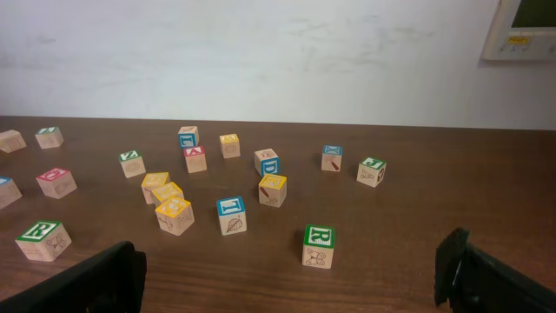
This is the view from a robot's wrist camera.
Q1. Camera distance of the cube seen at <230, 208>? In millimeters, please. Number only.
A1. 332

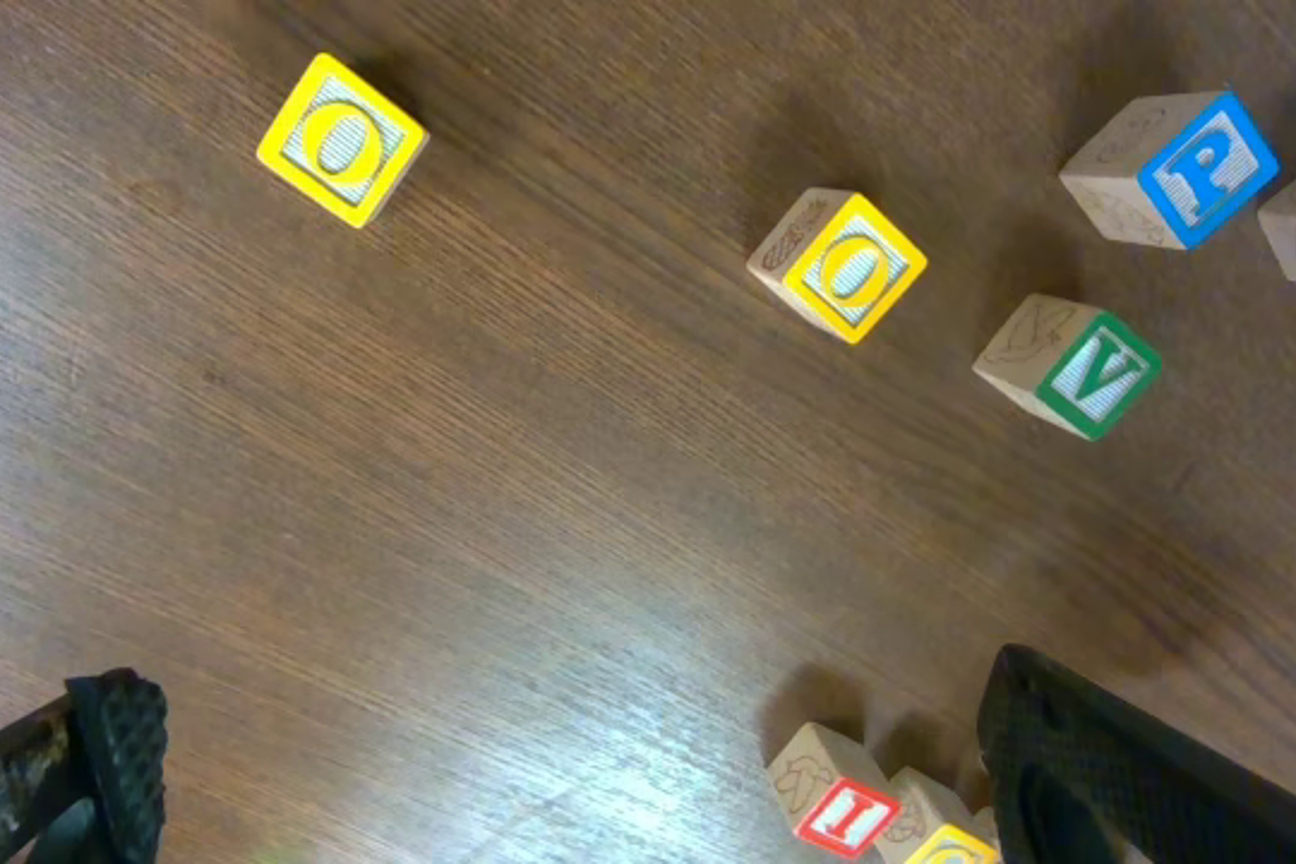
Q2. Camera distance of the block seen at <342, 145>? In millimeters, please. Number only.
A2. 191

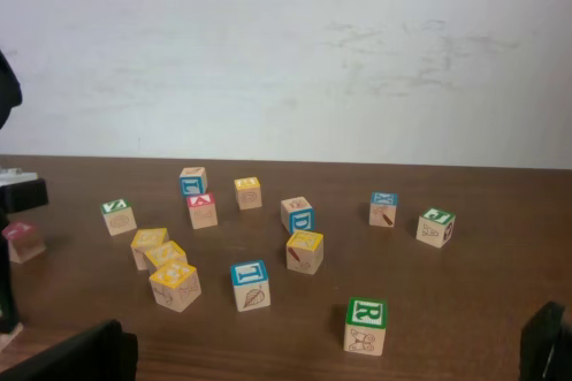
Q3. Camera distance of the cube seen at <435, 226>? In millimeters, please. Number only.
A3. 422

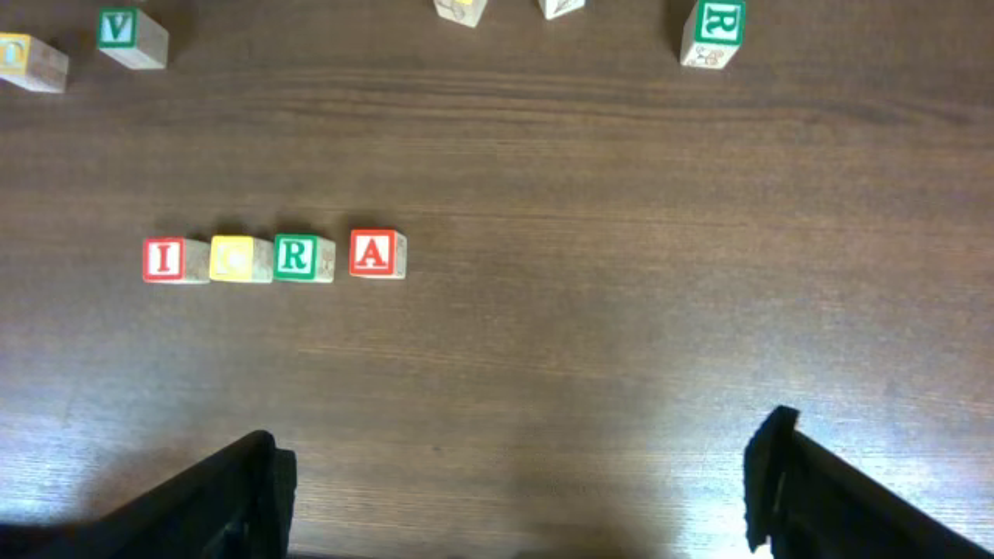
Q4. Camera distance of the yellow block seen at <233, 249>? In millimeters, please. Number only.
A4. 341

